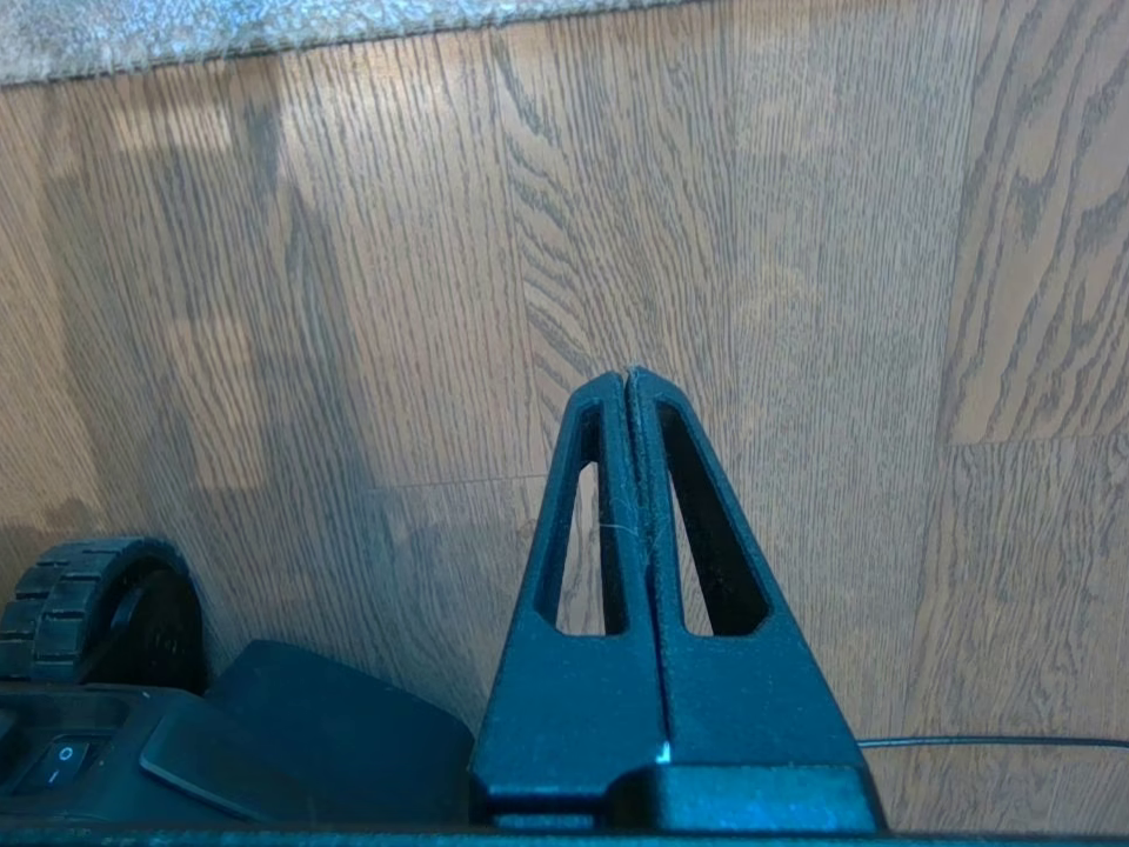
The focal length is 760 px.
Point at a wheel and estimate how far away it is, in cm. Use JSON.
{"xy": [99, 625], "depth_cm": 45.3}
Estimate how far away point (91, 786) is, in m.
0.33
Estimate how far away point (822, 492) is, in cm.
49.9
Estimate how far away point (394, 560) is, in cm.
54.3
